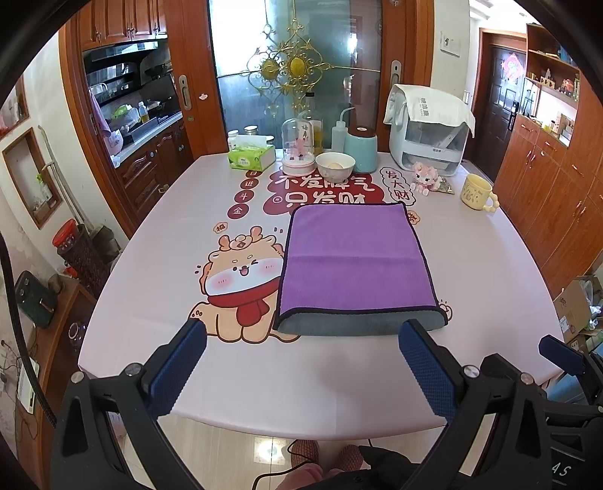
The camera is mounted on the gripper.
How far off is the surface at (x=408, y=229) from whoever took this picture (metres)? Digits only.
0.498
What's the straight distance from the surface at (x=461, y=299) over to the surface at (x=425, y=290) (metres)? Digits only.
0.086
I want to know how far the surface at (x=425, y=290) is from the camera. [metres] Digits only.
0.389
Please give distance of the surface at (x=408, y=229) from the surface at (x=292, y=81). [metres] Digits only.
0.649
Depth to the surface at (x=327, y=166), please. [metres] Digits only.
0.644
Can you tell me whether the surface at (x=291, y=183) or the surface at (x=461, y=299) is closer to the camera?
surface at (x=461, y=299)
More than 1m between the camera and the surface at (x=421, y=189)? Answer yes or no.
no
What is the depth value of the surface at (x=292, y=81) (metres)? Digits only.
0.660
